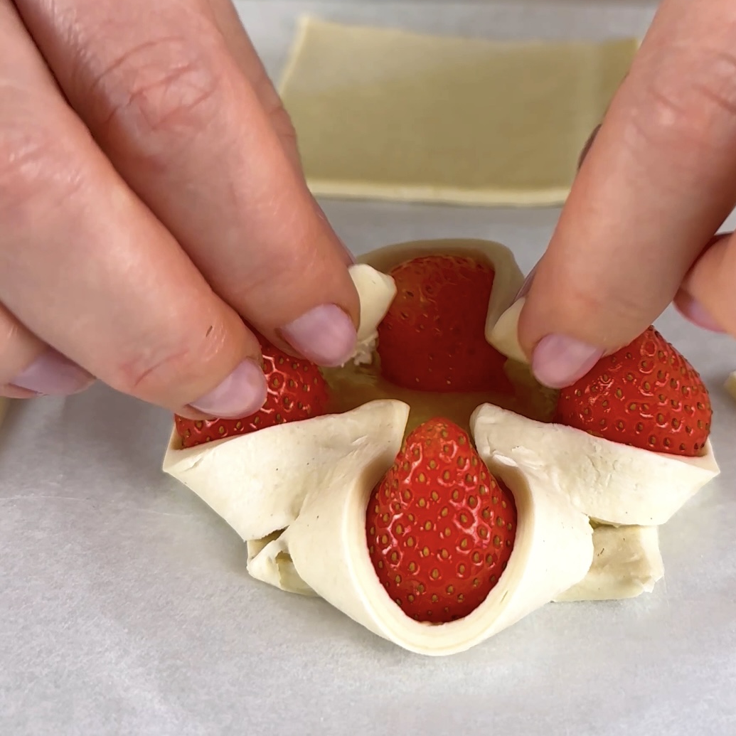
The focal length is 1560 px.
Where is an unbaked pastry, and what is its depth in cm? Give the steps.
Pixel: (521, 451)
Edges: (168, 460), (677, 505)
Apparent span = √((677 − 168)² + (505 − 460)²) = 511 px
Physical span ≈ 7.2 cm
Depth = focal length × physical span ÷ apparent span = 1560 × 7.2 ÷ 511 = 22.0 cm
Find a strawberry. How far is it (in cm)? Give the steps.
Pixel: (439, 526)
Edges: (437, 623), (439, 418)
Apparent span = √((439 − 437)² + (623 − 418)²) = 205 px
Physical span ≈ 2.7 cm
Depth = focal length × physical span ÷ apparent span = 1560 × 2.7 ÷ 205 = 20.5 cm
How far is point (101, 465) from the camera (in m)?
0.23
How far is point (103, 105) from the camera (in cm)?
18.6
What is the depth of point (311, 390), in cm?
22.6
